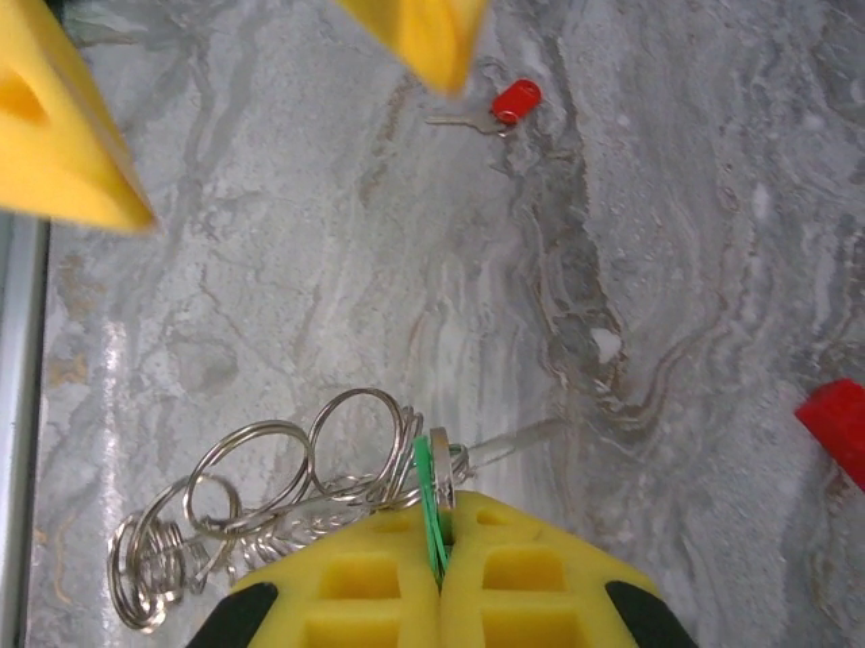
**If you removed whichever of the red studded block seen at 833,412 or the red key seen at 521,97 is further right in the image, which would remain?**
The red key

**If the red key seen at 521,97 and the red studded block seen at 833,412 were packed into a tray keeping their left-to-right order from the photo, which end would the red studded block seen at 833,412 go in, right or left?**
Right

